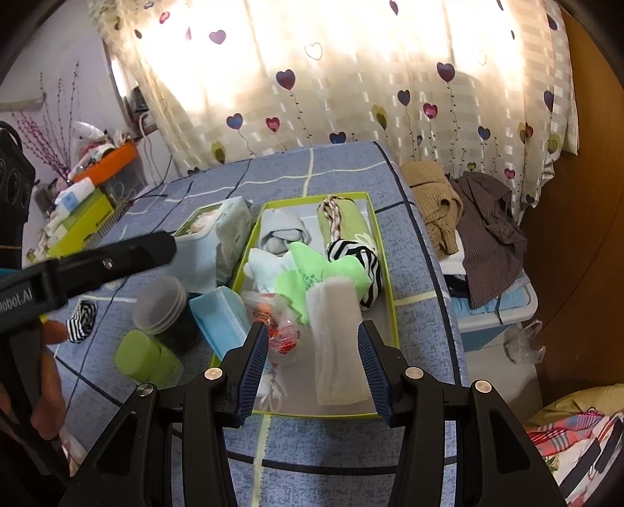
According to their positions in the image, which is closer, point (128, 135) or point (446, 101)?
point (446, 101)

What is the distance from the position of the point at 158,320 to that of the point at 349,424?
199mm

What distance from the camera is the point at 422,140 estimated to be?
59.7 cm

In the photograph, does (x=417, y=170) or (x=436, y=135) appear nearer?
(x=417, y=170)

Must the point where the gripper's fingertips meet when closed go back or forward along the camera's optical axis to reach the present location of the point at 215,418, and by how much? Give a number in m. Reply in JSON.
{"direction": "back", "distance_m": 0.070}

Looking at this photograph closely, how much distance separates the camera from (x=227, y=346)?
0.601ft

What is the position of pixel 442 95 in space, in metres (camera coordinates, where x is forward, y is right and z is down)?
(0.494, 0.387, -0.500)

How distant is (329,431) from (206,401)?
0.14 metres

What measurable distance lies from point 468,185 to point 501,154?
0.17 meters

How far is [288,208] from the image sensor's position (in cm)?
35.2

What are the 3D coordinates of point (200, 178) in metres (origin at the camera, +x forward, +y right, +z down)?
(0.592, -0.311, -0.243)

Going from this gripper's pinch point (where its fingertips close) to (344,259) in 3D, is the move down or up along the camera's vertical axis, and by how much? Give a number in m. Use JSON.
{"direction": "up", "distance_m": 0.042}

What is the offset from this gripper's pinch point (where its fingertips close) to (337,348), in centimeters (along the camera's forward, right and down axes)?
(4.4, 1.9, 2.7)

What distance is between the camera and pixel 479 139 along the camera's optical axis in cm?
56.3

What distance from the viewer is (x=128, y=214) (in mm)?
578

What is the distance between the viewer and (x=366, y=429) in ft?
0.51

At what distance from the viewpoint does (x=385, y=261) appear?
0.23 metres

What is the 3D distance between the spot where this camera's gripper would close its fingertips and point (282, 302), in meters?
0.09

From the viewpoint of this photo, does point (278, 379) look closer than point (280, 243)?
Yes

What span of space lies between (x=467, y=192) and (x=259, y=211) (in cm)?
64.2

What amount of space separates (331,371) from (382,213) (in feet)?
0.79

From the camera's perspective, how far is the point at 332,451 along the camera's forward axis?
14.7 centimetres

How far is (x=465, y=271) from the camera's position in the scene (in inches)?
20.79

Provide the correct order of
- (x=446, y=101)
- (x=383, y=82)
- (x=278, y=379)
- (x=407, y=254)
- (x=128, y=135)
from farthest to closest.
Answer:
1. (x=128, y=135)
2. (x=446, y=101)
3. (x=383, y=82)
4. (x=407, y=254)
5. (x=278, y=379)

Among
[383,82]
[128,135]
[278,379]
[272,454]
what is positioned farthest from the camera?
[128,135]

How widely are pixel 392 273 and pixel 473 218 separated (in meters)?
0.51

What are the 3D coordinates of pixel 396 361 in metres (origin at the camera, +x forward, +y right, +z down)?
(0.082, 0.033, 0.037)
